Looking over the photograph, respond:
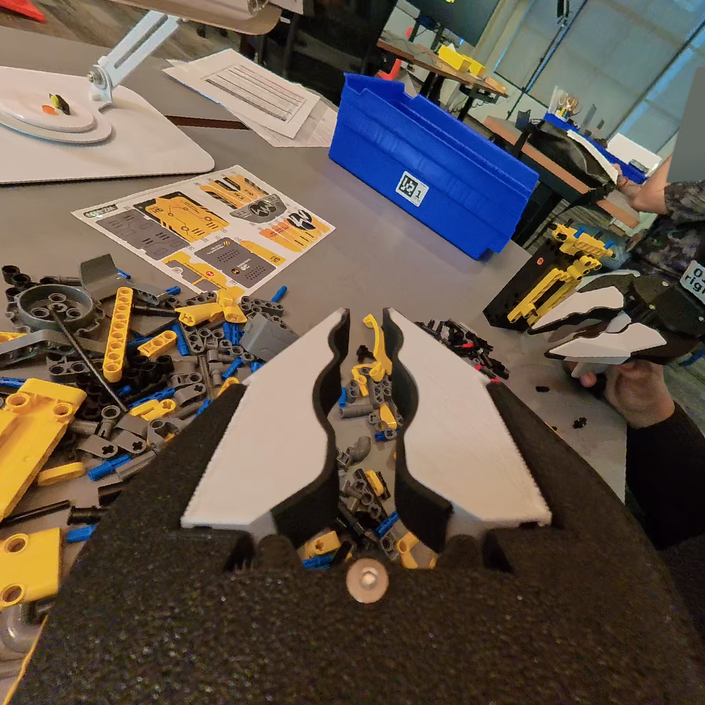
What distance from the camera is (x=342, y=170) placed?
20.43 inches

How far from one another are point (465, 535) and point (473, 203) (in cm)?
48.0

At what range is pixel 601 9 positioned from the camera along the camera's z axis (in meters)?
4.450

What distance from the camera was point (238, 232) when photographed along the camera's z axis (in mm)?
327

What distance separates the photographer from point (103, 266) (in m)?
0.226

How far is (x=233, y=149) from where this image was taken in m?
0.425

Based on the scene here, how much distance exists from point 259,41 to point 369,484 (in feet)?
7.587

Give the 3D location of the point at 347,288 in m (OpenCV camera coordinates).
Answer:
(-0.003, -0.061, 0.339)

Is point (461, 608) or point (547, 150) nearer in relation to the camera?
point (461, 608)

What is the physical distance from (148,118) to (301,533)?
46.5 cm

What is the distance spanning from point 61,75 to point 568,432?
0.595 metres

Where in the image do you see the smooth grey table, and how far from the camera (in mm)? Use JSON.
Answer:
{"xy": [382, 254], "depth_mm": 409}

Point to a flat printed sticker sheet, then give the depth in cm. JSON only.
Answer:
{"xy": [204, 230], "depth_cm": 30.9}

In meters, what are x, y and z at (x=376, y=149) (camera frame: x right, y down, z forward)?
(0.035, -0.275, 0.485)

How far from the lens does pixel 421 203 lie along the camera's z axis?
1.631ft

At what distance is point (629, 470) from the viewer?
0.390 m

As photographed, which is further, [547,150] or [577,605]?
[547,150]

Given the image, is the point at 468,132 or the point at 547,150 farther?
the point at 547,150

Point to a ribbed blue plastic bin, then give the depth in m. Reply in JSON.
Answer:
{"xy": [429, 170], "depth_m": 0.465}

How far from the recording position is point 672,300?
311 millimetres
